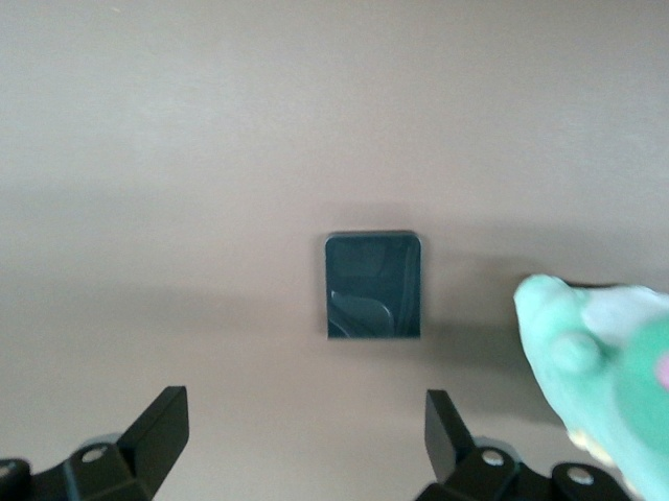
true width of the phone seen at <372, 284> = 7.5 cm.
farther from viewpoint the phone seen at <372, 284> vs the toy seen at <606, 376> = The phone.
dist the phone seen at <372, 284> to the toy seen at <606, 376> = 16.1 cm.
